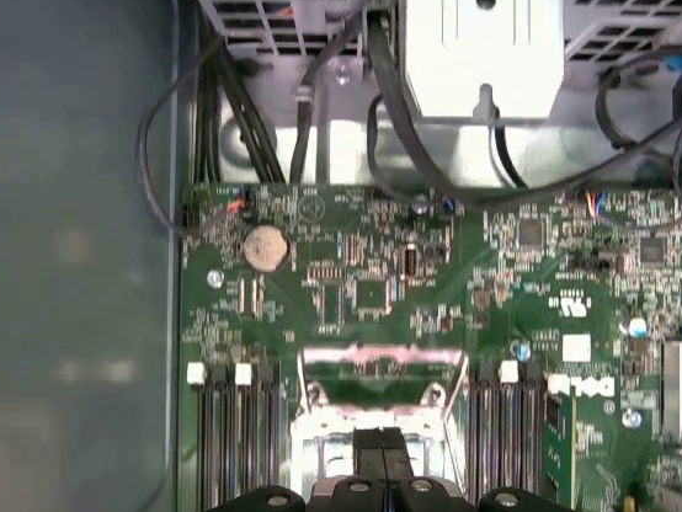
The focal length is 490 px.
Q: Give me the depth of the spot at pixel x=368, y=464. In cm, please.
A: 12.9
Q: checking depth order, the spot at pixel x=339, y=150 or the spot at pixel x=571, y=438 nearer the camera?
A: spot at pixel x=571, y=438
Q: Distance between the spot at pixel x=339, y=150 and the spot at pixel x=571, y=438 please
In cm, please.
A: 16.3
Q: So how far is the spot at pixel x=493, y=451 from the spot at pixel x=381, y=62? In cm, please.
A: 17.5
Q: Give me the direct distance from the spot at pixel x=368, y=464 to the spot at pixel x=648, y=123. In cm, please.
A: 21.9
